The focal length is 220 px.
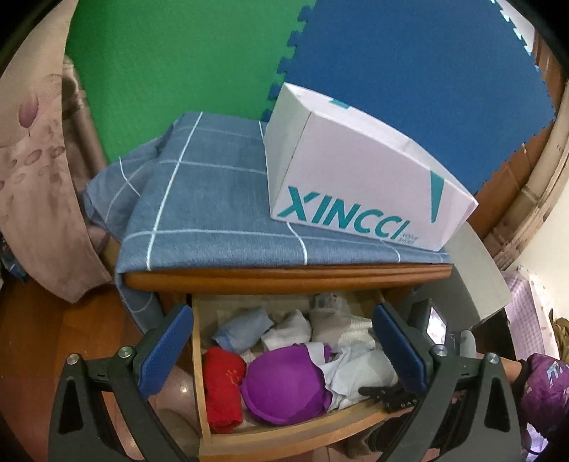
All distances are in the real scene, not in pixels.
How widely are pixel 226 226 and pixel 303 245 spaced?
69mm

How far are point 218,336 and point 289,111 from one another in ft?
1.025

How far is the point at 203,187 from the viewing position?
0.221 m

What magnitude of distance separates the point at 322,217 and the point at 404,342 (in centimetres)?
16.7

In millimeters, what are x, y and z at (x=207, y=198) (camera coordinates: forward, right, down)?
(210, -77, -44)

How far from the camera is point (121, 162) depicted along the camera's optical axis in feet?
1.239

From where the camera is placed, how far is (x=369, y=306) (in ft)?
1.436

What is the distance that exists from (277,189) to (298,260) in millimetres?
70

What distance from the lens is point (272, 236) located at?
7.56 inches

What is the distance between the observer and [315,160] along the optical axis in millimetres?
176

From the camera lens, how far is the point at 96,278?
1.428 feet

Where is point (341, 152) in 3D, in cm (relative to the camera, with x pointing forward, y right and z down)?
(17.1, 4.9, -7.5)

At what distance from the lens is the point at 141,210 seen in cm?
17.4

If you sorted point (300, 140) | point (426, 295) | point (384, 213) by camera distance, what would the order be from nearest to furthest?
point (300, 140) < point (384, 213) < point (426, 295)

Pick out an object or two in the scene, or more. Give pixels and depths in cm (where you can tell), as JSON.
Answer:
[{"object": "blue checked cloth", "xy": [213, 199], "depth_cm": 21.2}, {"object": "drawer", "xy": [285, 432]}]

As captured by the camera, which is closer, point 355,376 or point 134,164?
point 355,376

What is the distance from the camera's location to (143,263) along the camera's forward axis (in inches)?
5.47

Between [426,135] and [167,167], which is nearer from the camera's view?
[167,167]
